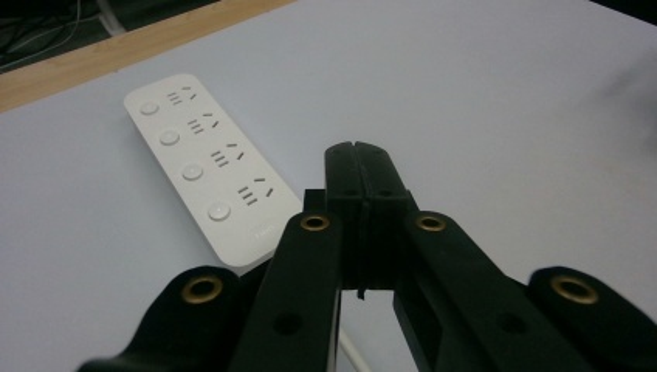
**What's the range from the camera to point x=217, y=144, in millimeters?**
266 mm

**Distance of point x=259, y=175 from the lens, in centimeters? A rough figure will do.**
25 cm

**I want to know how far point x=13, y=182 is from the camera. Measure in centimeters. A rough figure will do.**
28 cm

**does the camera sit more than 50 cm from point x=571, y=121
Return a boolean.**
false

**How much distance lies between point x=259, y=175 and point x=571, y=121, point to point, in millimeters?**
326 mm

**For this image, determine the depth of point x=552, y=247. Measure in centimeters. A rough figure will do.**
26 cm

